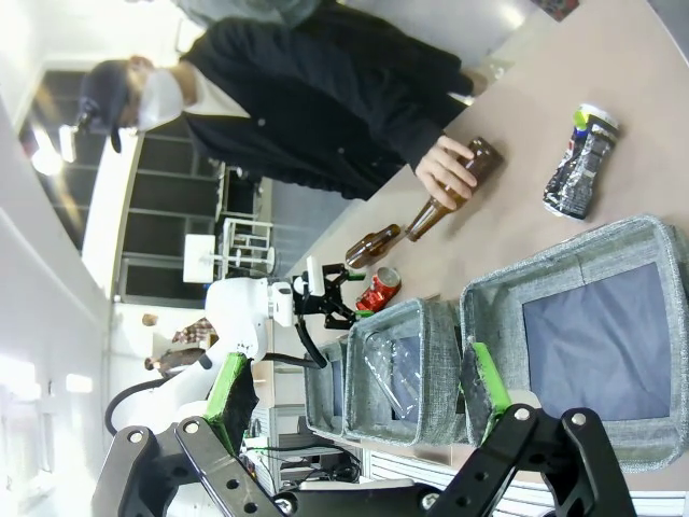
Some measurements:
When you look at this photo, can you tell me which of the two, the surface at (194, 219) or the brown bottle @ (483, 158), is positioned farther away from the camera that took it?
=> the surface at (194, 219)
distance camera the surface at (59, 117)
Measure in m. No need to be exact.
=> about 4.0 meters
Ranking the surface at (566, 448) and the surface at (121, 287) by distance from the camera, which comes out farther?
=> the surface at (121, 287)
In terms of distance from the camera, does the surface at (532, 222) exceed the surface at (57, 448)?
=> no
